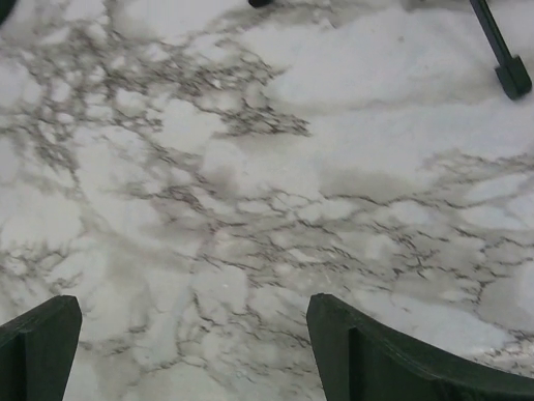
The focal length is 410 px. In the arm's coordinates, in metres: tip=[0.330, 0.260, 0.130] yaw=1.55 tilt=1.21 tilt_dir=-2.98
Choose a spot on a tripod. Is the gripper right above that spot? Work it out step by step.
Tripod: at (513, 78)
Going straight down, the gripper lands at: (281, 331)
Gap right in the image ≈ 0.140 m
Gap up in the image ≈ 0.125 m
Image right, in the arm's axes = (cos(yaw), sin(yaw)) = (cos(1.55), sin(1.55)) = (0.021, 1.000)
Image up, in the arm's axes = (-sin(yaw), cos(yaw)) = (-1.000, 0.021)
Move = gap right × image right + gap up × image up = 0.140 × (0.021, 1.000) + 0.125 × (-1.000, 0.021) = (-0.122, 0.143) m
New position = tip + move = (0.330, 0.260) + (-0.122, 0.143) = (0.208, 0.403) m
Length of the move = √((-0.122)² + 0.143²) = 0.188 m
Lined up (within 0.02 m)? 0.188 ≥ 0.02, so no
